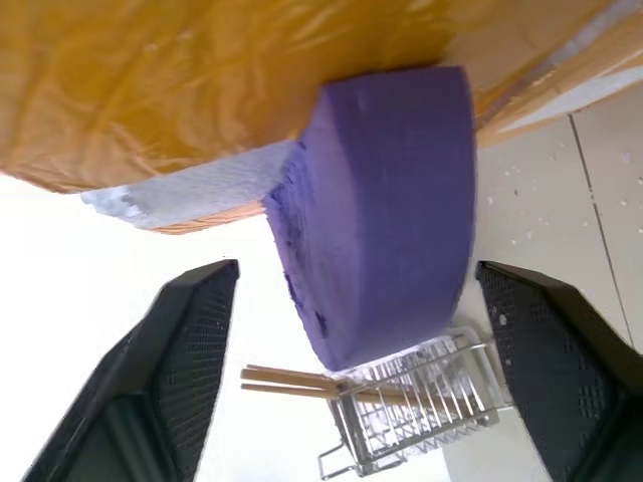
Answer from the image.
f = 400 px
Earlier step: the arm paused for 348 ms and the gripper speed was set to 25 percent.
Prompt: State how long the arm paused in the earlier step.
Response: 348 ms

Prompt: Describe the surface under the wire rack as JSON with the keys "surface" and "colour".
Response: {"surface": "smooth, flat surface", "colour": "white"}

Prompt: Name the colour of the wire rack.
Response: Silver

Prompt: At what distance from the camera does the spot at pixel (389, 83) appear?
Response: 61 millimeters

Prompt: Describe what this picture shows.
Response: Two dark gripper fingers are open around a purple foam-like block, with a wire rack holding wooden sticks and a package wrapped in shiny brown tape nearby.

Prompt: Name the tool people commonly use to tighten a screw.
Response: A screwdriver

